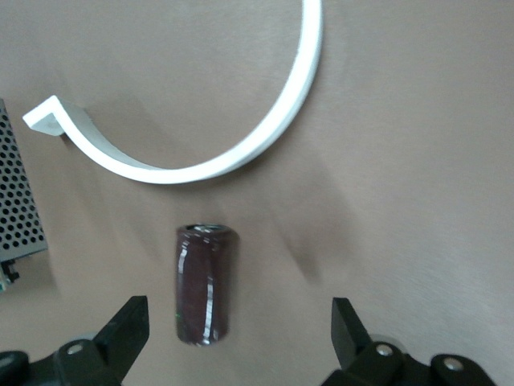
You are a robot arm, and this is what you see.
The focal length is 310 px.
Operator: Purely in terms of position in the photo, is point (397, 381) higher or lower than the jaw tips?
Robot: Point (397, 381) is lower in the photo.
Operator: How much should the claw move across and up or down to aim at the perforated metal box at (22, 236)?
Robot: About 14.2 centimeters left and 3.3 centimeters up.
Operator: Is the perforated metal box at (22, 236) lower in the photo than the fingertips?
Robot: No.
